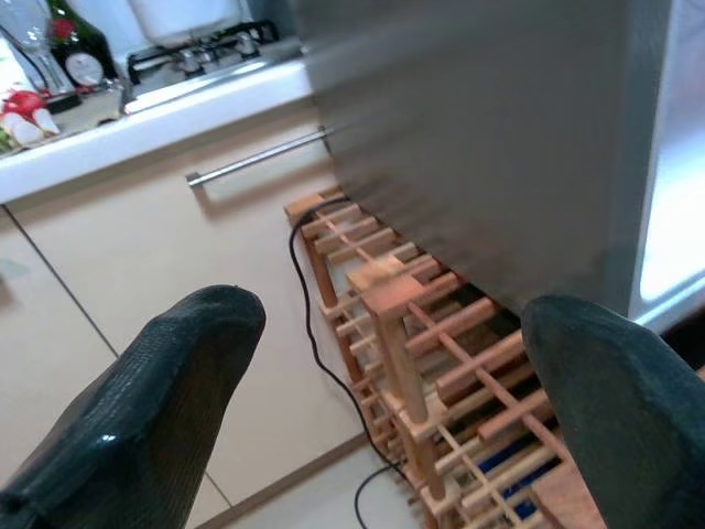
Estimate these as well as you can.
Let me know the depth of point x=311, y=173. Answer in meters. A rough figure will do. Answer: 0.62 m
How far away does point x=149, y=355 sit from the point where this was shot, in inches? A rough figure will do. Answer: 3 in
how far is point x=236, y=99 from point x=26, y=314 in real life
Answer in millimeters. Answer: 367 mm
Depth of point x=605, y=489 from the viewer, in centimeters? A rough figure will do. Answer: 7 cm
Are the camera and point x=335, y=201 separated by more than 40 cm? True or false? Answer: true
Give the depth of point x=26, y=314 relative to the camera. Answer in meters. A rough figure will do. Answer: 0.55 m
